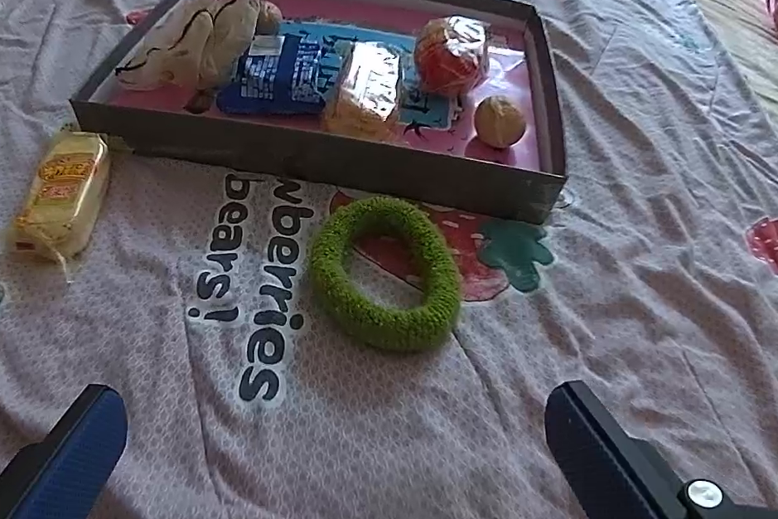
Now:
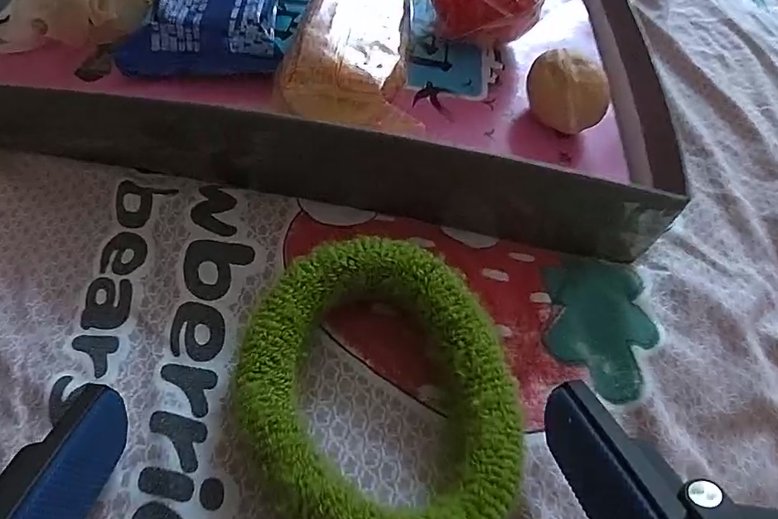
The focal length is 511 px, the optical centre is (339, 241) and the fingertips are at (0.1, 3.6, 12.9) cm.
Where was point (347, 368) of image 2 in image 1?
[367, 265]
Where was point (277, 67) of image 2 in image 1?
[323, 110]
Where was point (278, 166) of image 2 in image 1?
[324, 167]
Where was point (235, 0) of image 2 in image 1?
[295, 67]
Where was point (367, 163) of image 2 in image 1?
[377, 163]
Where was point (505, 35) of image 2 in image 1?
[463, 88]
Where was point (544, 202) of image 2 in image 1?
[482, 188]
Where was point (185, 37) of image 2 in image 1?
[263, 89]
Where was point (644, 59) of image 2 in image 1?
[554, 102]
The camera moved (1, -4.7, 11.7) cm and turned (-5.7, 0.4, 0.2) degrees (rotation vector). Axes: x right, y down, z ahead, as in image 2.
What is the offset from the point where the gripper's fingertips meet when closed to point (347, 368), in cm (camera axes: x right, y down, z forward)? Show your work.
Same point in image 1: (367, 265)
Lens distortion: small
Without the rotation = (367, 265) rotated by (5.7, -0.4, -0.2) degrees = (363, 214)
Shift in y = 214 - 368 = -154 px
Pixels from centre = 214 - 241 = -27 px
Depth = (focal length * move down - pixels from centre * move ahead) / shift = (511 * (-4.7) - (-27) * 11.7) / (-154) = (-2401.7 - (-315.9)) / (-154) = -2085.8 / (-154) = 13.5 cm
Right of the camera = (x - centre x) * depth / focal length = (347 - 339) * 13.5 / 511 = 0.2 cm
Down from the camera = (y - centre y) * depth / focal length = (368 - 241) * 13.5 / 511 = 3.4 cm
Offset = (right, down, depth) - fingertips = (0.2, 3.4, 13.5) - (0.1, 3.6, 12.9) = (0.1, -0.2, 0.6) cm
Between the fingers? maybe
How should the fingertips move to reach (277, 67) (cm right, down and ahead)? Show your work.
Same point in image 1: (323, 110)
Lens distortion: small
Without the rotation = (323, 110) rotated by (5.7, -0.4, -0.2) degrees = (318, 54)
Shift in x = 318 - 277 = 41 px
Pixels from centre = 318 - 339 = -21 px
Depth = (focal length * move right - pixels from centre * move ahead) / shift = (511 * 1 - (-21) * 11.7) / 41 = (511 - (-245.7)) / 41 = 756.7 / 41 = 18.5 cm
Right of the camera: about -2.3 cm
Down from the camera: about -6.6 cm
Offset = (right, down, depth) - fingertips = (-2.3, -6.6, 18.5) - (0.1, 3.6, 12.9) = (-2.4, -10.2, 5.6) cm
Between the fingers? no
